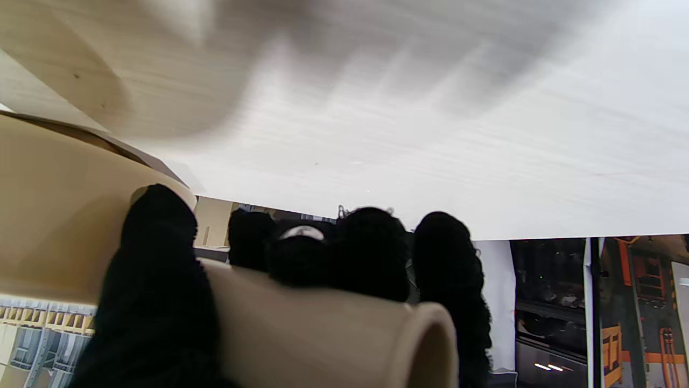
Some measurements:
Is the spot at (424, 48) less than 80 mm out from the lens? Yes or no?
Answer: no
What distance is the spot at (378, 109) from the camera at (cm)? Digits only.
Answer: 16.0
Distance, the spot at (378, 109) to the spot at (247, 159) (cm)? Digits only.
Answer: 17.0
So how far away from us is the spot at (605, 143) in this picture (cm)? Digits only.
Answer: 15.9
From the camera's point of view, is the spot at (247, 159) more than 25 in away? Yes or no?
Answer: no
